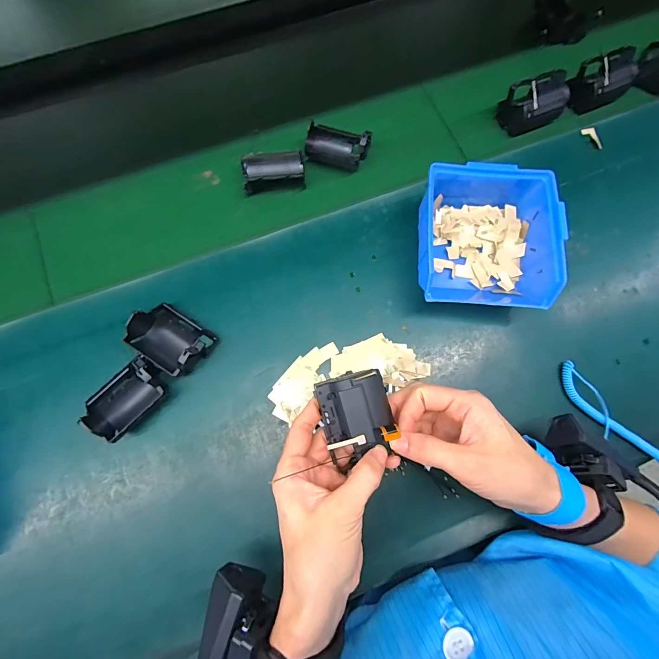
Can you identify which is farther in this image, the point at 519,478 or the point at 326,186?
the point at 326,186

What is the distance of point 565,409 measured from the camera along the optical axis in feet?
1.171

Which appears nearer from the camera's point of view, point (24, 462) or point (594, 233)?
point (24, 462)

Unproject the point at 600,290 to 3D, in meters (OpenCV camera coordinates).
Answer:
(0.295, -0.043, 0.390)

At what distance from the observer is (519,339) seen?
1.232ft

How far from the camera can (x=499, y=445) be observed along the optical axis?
249mm

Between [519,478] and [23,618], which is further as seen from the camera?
[23,618]

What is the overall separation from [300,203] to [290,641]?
40.7cm

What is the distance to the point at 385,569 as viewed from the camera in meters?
0.324

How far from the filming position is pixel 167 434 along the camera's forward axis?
346 millimetres

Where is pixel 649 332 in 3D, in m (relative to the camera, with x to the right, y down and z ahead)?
(0.338, 0.003, 0.377)

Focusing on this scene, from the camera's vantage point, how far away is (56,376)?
0.356 meters

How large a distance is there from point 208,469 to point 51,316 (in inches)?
8.76

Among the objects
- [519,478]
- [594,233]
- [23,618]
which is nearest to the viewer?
[519,478]

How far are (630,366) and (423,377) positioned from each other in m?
0.216

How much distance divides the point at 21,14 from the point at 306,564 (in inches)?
30.16

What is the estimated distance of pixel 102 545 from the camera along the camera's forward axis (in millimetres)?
325

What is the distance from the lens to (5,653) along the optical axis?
0.308 m

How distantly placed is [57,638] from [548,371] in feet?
1.697

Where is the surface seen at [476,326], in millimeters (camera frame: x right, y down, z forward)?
(156, -4, 378)

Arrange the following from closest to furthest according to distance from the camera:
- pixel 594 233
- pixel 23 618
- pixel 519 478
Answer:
pixel 519 478 → pixel 23 618 → pixel 594 233

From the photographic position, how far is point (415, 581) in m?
0.272

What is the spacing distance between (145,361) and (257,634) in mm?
232
